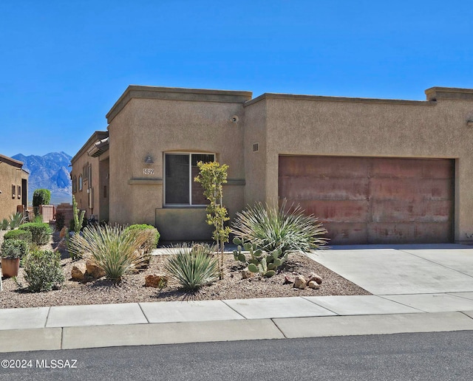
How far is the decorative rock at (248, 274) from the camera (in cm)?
1168.8
